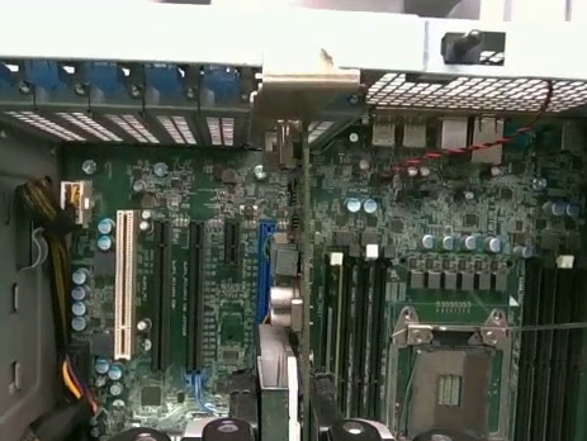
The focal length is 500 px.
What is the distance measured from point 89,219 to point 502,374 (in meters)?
0.267

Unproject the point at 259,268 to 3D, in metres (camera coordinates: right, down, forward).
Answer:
(-0.020, 0.028, 0.292)

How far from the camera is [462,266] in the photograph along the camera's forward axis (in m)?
0.311

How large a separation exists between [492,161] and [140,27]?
0.208 metres

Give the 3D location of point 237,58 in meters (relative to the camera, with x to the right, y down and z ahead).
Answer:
(-0.016, -0.047, 0.146)

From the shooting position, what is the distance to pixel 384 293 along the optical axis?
0.300 meters

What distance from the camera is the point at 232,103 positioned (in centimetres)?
18.8

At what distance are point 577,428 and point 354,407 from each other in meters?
0.145

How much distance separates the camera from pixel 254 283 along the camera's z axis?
29.6cm

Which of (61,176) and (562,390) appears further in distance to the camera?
(562,390)

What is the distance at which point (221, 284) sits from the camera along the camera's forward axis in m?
0.293

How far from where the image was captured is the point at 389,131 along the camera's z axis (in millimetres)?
288

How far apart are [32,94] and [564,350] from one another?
0.326m

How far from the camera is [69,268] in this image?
0.277 meters

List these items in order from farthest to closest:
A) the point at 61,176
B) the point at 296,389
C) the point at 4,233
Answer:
the point at 61,176, the point at 4,233, the point at 296,389

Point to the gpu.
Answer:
(277, 312)

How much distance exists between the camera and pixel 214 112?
0.625 feet

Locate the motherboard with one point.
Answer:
[443, 274]

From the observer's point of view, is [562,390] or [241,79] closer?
[241,79]
